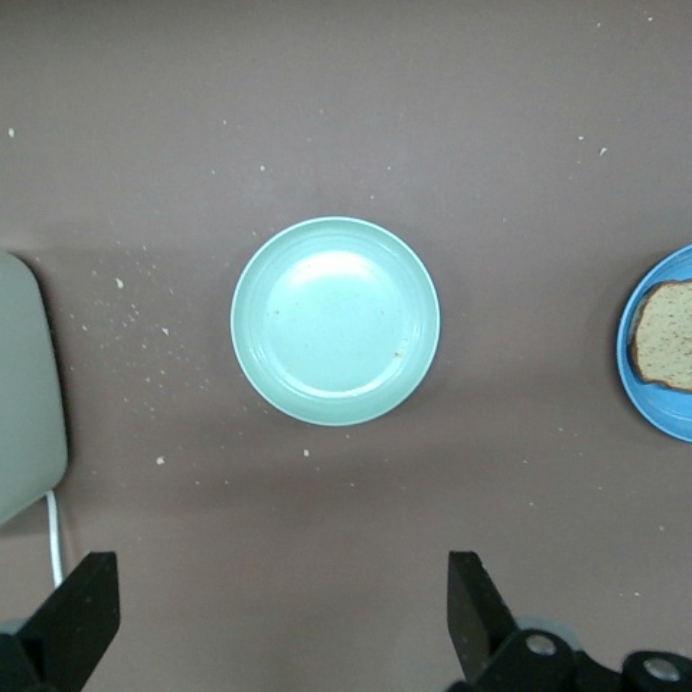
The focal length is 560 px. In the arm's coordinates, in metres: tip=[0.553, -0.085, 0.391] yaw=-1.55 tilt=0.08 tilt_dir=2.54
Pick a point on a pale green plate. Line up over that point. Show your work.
Pale green plate: at (336, 313)
Going straight down, the gripper lands at: (327, 355)
Offset right in the picture ≈ 0.009 m
Offset up in the picture ≈ 0.041 m
Picture right, in the arm's axes = (cos(yaw), sin(yaw)) = (cos(-1.55), sin(-1.55)) = (0.021, -1.000)
Picture up, in the arm's axes = (-sin(yaw), cos(yaw)) = (1.000, 0.021)
Move = offset right * picture right + offset up * picture up = 0.009 * (0.021, -1.000) + 0.041 * (1.000, 0.021) = (0.041, -0.008) m
Target = tip + move = (0.553, -0.085) + (0.041, -0.008) = (0.594, -0.093) m
Length of the move = sqrt(0.041^2 + (-0.008)^2) = 0.042 m
Lined up already (within 0.02 m)? 0.042 >= 0.02, so no
